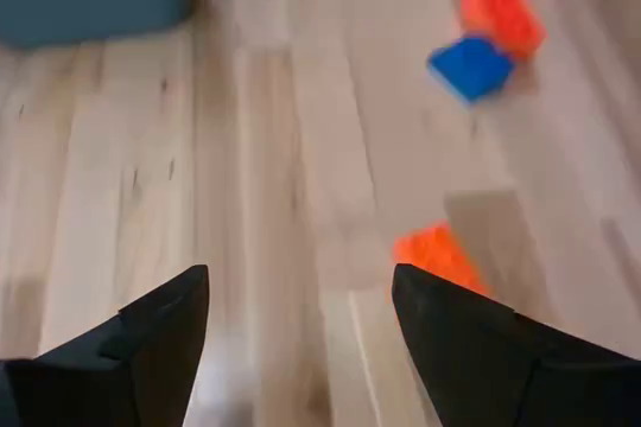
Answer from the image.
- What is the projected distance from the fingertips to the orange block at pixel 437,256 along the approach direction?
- ~0.103 m
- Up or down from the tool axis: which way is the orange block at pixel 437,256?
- down
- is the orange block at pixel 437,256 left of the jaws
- no
